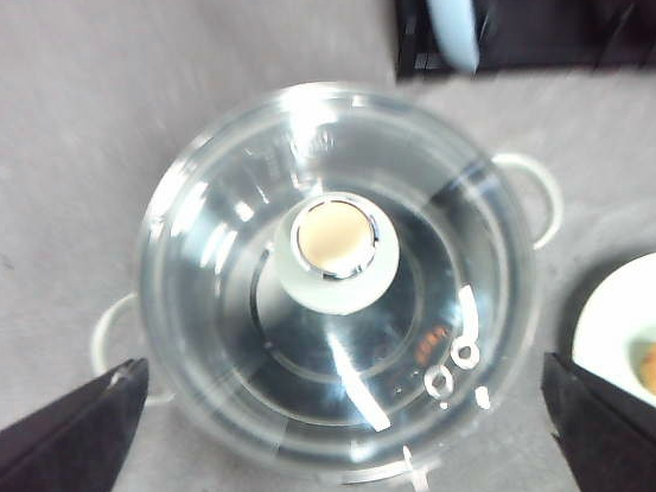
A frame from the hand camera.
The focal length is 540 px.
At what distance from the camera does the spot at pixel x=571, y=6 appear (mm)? about 529 millimeters
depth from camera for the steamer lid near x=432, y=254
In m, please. about 0.435 meters
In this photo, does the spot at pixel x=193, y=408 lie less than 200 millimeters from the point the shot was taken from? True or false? false
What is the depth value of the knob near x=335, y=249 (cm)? about 27.8 centimeters
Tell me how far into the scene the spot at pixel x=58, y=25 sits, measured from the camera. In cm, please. about 55.5 centimeters
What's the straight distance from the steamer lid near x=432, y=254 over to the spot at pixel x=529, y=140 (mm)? about 165 millimeters
